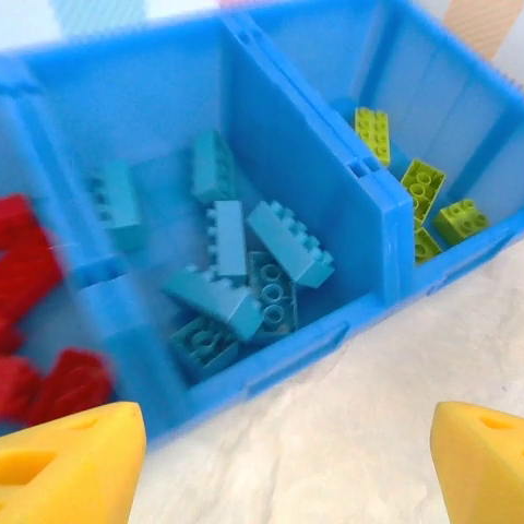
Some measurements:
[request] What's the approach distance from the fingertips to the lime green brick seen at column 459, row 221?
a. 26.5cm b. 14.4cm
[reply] a
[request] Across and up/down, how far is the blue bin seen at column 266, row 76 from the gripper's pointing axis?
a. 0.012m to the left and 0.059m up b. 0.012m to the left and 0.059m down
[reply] a
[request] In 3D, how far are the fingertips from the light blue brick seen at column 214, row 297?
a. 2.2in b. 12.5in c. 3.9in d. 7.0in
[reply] d
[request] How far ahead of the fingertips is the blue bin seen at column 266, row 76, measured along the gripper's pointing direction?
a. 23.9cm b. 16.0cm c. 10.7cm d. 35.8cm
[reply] a
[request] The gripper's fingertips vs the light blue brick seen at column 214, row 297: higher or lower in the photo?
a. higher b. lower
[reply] b
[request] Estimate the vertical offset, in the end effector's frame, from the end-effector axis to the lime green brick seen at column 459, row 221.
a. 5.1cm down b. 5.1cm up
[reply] a
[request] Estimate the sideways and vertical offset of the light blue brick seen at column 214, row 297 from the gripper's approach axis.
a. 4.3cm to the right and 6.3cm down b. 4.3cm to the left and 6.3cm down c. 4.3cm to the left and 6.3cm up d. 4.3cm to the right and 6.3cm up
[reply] b
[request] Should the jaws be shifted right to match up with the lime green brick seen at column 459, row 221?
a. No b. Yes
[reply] b
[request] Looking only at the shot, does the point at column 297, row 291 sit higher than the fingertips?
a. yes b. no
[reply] a
